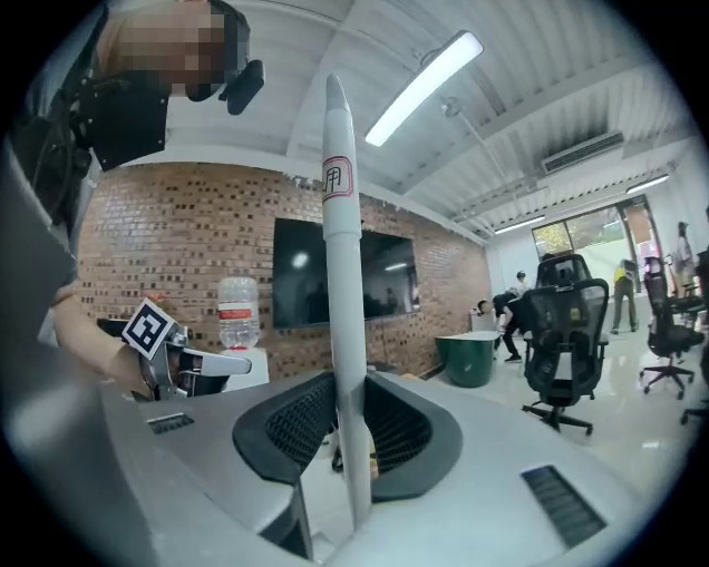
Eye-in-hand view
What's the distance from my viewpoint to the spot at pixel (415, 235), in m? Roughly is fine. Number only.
2.7
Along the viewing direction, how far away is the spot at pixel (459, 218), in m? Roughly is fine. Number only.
3.5
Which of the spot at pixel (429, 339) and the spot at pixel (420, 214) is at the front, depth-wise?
spot at pixel (429, 339)
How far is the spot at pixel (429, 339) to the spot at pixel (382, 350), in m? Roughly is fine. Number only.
1.0
